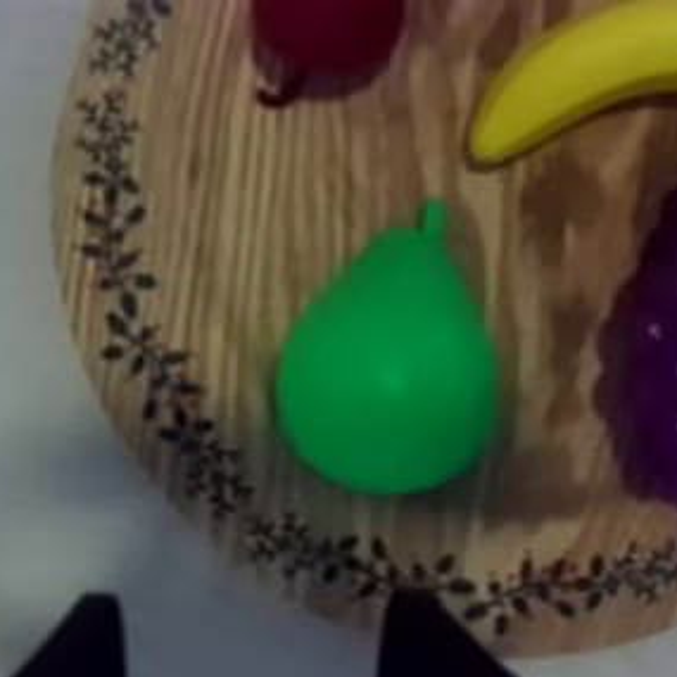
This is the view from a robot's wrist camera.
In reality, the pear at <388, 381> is 68 millimetres wide.
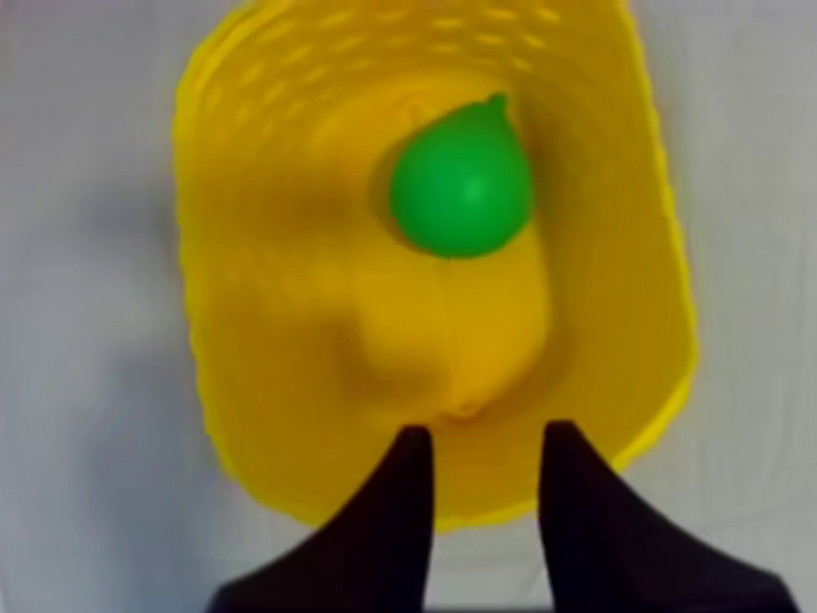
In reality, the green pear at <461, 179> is 65 millimetres wide.
